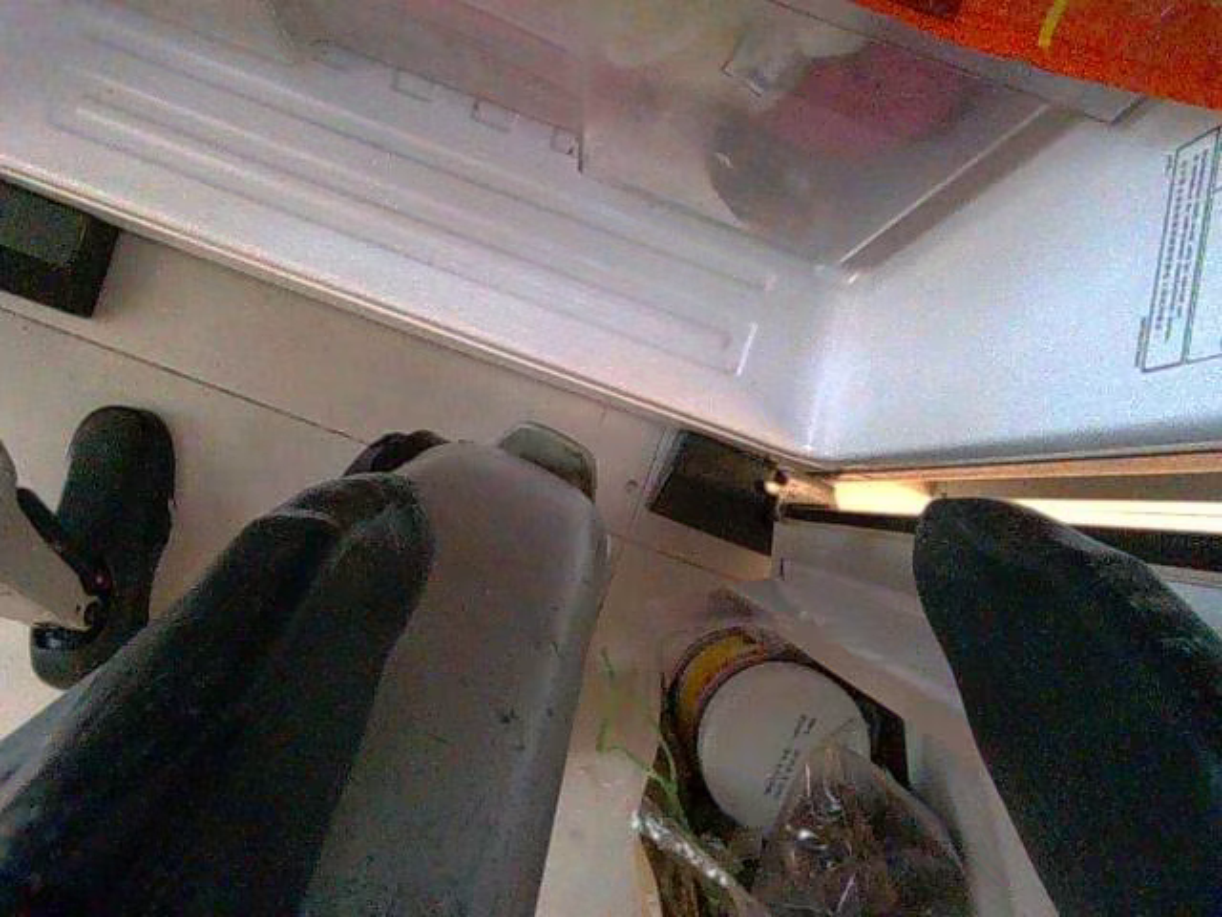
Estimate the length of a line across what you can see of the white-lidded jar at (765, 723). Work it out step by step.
Actual size ≈ 7.3 cm
Endpoints: (731, 676), (799, 771)
Size in pixels = √((799 − 731)² + (771 − 676)²) = 117 px
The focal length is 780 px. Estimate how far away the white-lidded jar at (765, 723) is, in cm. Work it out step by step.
Depth = focal length × actual size / size in pixels = 780 × 7.3 / 117 = 48.7 cm
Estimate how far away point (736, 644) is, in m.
0.528
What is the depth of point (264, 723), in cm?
6.3
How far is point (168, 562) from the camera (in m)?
0.575
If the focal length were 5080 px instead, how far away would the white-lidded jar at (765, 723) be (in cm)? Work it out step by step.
Depth = focal length × actual size / size in pixels = 5080 × 7.3 / 117 = 317.0 cm
